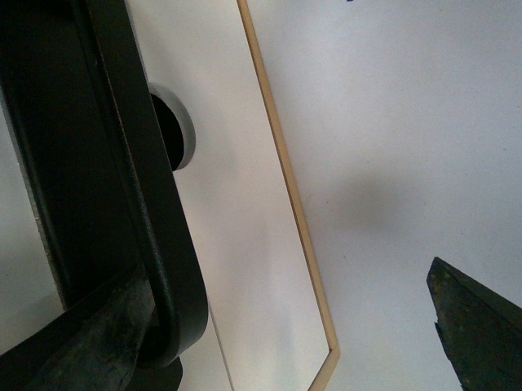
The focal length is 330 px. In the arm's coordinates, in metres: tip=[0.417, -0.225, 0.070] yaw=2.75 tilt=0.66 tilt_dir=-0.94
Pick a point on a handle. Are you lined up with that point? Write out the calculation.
Handle: at (143, 180)
Going straight down, the gripper lands at: (388, 196)
Error right in the picture ≈ -0.030 m
Error up in the picture ≈ 0.025 m
Picture right, in the arm's axes = (cos(yaw), sin(yaw)) = (cos(2.75), sin(2.75)) = (-0.924, 0.382)
Picture up, in the arm's axes = (-sin(yaw), cos(yaw)) = (-0.382, -0.924)
Move = error right · picture right + error up · picture up = -0.030 · (-0.924, 0.382) + 0.025 · (-0.382, -0.924) = (0.018, -0.035) m
Target = tip + move = (0.417, -0.225) + (0.018, -0.035) = (0.435, -0.260) m
Distance to move = √(0.018² + (-0.035)²) = 0.039 m
Lined up (within 0.02 m)? 0.039 ≥ 0.02, so no
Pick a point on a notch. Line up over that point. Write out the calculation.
Notch: at (182, 129)
Going straight down, the gripper lands at: (388, 196)
Error right in the picture ≈ -0.077 m
Error up in the picture ≈ 0.040 m
Picture right, in the arm's axes = (cos(yaw), sin(yaw)) = (cos(2.75), sin(2.75)) = (-0.924, 0.382)
Picture up, in the arm's axes = (-sin(yaw), cos(yaw)) = (-0.382, -0.924)
Move = error right · picture right + error up · picture up = -0.077 · (-0.924, 0.382) + 0.040 · (-0.382, -0.924) = (0.056, -0.066) m
Target = tip + move = (0.417, -0.225) + (0.056, -0.066) = (0.473, -0.291) m
Distance to move = √(0.056² + (-0.066)²) = 0.087 m
Lined up already (within 0.02 m)? 0.087 ≥ 0.02, so no
